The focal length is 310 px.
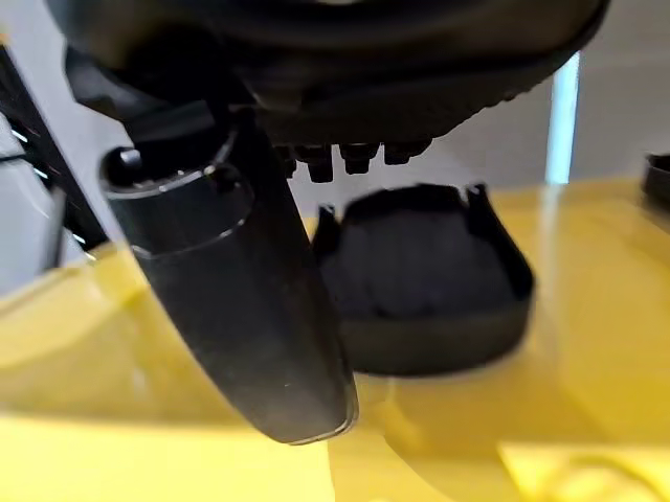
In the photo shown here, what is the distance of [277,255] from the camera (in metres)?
0.063

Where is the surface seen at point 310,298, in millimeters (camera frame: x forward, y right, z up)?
(71, -5, -8)

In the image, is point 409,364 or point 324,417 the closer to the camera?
point 324,417

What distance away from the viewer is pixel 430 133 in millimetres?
67

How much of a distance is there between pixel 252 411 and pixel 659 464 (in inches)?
6.45

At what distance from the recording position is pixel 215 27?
0.142 feet

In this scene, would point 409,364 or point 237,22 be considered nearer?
point 237,22

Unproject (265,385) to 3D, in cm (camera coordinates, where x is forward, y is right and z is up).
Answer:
(7.2, -1.6, -2.8)

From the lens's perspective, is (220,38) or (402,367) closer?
(220,38)

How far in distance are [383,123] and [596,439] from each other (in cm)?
16.7

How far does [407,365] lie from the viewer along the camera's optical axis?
167 mm

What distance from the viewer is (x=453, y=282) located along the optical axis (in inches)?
8.72

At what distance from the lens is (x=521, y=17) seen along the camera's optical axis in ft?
0.145

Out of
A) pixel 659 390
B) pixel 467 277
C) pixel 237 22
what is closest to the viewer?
pixel 237 22

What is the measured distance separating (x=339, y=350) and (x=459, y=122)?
6.0cm

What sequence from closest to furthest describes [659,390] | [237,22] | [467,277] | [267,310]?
[237,22] < [267,310] < [659,390] < [467,277]

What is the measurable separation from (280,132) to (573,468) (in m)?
0.170

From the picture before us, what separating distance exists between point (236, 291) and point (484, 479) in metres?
0.140

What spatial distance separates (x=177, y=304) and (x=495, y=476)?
0.148m

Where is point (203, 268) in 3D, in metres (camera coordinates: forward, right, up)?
(0.057, -0.023, -0.001)

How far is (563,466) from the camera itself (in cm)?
13.1

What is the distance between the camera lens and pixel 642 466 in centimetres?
12.4

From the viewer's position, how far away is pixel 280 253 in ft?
0.207
